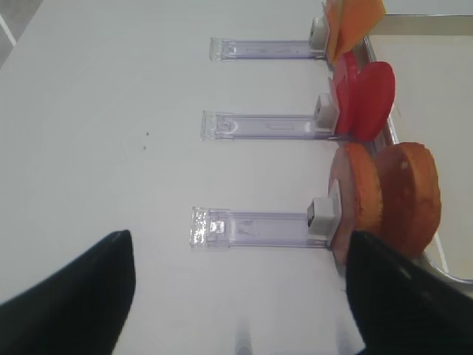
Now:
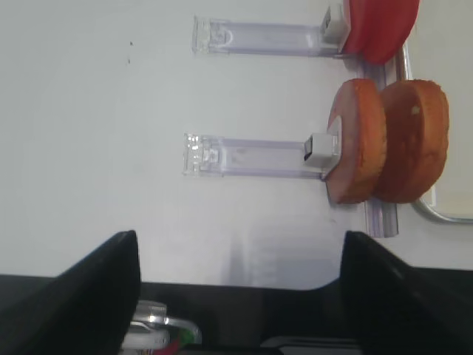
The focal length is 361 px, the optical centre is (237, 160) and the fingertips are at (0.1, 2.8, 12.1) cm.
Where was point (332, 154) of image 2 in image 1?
[334, 215]
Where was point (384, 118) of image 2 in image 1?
[376, 171]
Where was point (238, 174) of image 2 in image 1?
[244, 245]
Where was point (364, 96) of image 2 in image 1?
[355, 153]
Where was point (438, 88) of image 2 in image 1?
[422, 146]
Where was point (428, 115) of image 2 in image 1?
[416, 166]
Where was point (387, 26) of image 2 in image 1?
[370, 106]
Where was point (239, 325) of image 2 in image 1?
out of view
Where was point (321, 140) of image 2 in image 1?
[322, 203]
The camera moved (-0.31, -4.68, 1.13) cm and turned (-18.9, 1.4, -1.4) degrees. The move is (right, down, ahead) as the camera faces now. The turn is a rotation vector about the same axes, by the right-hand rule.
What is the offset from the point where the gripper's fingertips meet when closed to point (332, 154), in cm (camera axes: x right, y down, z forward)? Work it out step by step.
Match in image 1: (334, 215)
Lens distortion: small
Without the rotation = (334, 215) rotated by (18.9, -1.4, 1.4) degrees = (325, 97)
Parallax in y = 97 - 154 = -57 px
Pixels from centre = 97 - 160 = -63 px
Depth = (focal length × move down - pixels from centre × move ahead) / parallax = (361 × (-4.68) - (-63) × 1.13) / (-57) = (-1689.48 - (-71.19)) / (-57) = -1618.29 / (-57) = 28.4 cm
Right of the camera = (x - centre x) × depth / focal length = (332 - 237) × 28.4 / 361 = 7.5 cm
Down from the camera = (y - centre y) × depth / focal length = (154 - 160) × 28.4 / 361 = -0.5 cm
From the fingertips = (right, down, depth) - fingertips = (7.5, -0.5, 28.4) - (0.1, 2.8, 12.1) = (7.4, -3.3, 16.3) cm
Would closing now pinch that exact spot? no
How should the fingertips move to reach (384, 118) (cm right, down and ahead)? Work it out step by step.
Match in image 1: (376, 171)
Lens distortion: small
Without the rotation = (376, 171) rotated by (18.9, -1.4, 1.4) degrees = (373, 53)
Parallax in y = 53 - 118 = -65 px
Pixels from centre = 53 - 160 = -107 px
Depth = (focal length × move down - pixels from centre × move ahead) / parallax = (361 × (-4.68) - (-107) × 1.13) / (-65) = (-1689.48 - (-120.91)) / (-65) = -1568.57 / (-65) = 24.1 cm
Right of the camera = (x - centre x) × depth / focal length = (384 - 237) × 24.1 / 361 = 9.8 cm
Down from the camera = (y - centre y) × depth / focal length = (118 - 160) × 24.1 / 361 = -2.8 cm
From the fingertips = (right, down, depth) - fingertips = (9.8, -2.8, 24.1) - (0.1, 2.8, 12.1) = (9.7, -5.6, 12.0) cm
Would closing now pinch that exact spot? no
